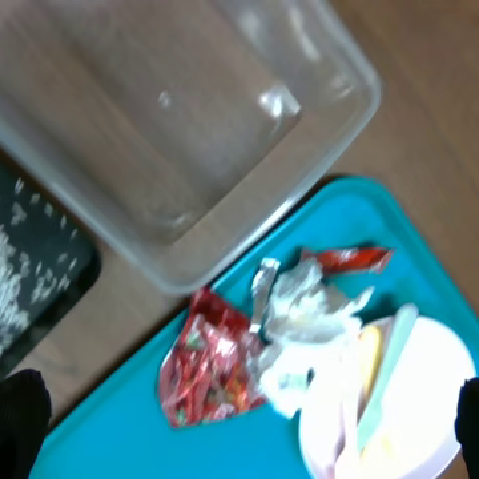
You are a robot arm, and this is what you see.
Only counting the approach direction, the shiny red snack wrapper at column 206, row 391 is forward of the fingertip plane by 0.186 meters.
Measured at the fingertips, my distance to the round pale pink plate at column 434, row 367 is 0.380 meters.
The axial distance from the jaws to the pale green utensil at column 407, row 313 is 0.242 meters.
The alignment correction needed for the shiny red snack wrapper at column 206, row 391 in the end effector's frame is 0.038 meters left and 0.188 meters down.
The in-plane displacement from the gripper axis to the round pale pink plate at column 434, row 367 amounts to 0.176 meters right and 0.223 meters down.
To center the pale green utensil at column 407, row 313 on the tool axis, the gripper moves 0.135 meters right and 0.151 meters down.
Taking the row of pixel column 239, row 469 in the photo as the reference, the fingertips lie above it.
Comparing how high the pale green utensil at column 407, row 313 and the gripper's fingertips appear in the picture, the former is higher.
